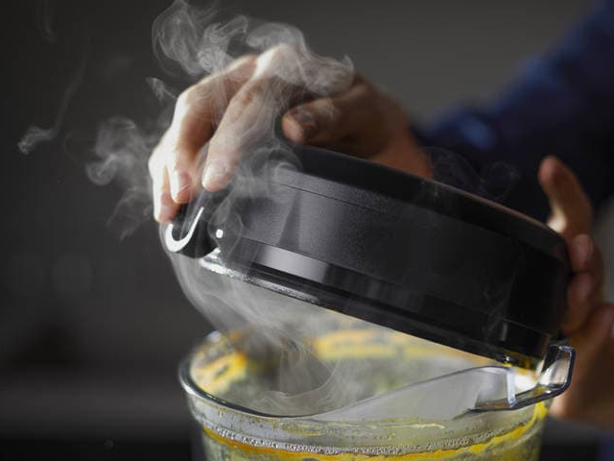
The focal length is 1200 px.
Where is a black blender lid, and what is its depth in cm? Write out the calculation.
Position in the image: (386, 252)
Edges: (181, 208), (564, 298)
Size in pixels = sqrt((564 - 181)**2 + (298 - 208)**2) = 393 px
Physical size ~ 16.0 cm
Depth = focal length * physical size / size in pixels = 1200 * 16.0 / 393 = 48.9 cm
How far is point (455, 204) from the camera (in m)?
0.488
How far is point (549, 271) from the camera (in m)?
0.519
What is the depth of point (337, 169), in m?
0.487
